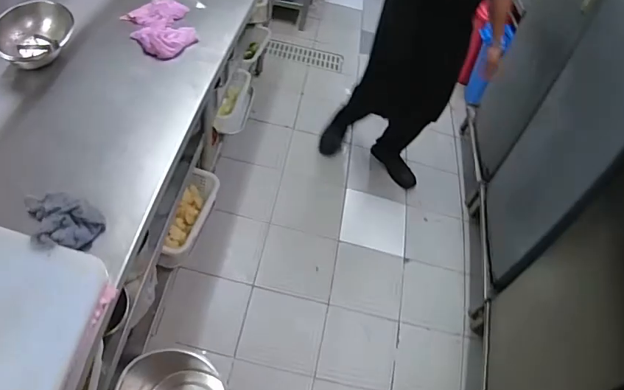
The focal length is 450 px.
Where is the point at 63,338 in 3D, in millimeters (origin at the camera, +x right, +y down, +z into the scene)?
(-417, 238, 654)

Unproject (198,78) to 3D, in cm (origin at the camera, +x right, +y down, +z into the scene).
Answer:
(-30.4, -32.7, 119.4)

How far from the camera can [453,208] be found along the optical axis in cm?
232.1

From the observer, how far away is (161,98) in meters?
1.117

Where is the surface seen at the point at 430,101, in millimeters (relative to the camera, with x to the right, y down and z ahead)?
(558, -436, 2037)

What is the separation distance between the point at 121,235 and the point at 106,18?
88.8 cm

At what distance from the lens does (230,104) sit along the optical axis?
2010 millimetres

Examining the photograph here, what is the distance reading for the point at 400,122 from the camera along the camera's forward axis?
84.93 inches

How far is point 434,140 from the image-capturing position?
2.646 meters

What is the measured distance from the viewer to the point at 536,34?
1846mm

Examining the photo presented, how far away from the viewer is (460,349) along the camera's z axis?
6.129 feet

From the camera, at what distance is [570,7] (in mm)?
1530

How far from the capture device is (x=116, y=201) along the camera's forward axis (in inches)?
34.75
